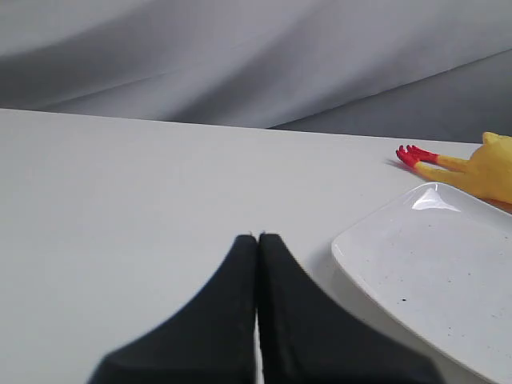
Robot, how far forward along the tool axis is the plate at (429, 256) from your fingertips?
Roughly 25.1 cm.
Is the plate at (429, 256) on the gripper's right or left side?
Right.
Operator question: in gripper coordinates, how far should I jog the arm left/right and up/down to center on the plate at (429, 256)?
17.8 cm right, 15.0 cm down.
